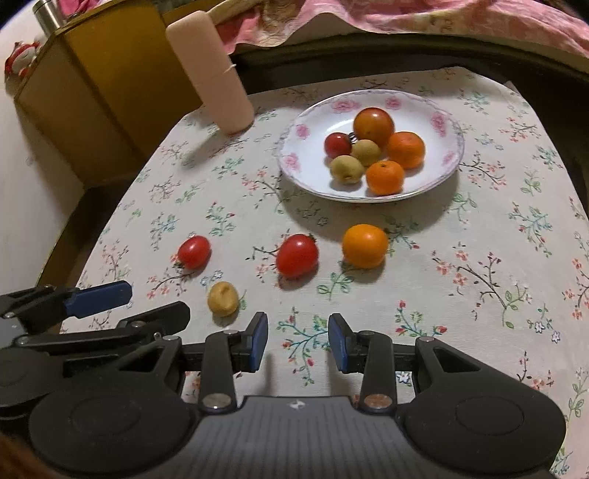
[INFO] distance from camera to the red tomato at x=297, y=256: 20.4 cm
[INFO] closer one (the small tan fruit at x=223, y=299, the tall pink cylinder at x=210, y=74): the small tan fruit
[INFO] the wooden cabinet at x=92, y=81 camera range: 43.4 cm
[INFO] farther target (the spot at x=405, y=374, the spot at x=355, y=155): the spot at x=355, y=155
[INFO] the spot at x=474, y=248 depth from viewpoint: 18.6 cm
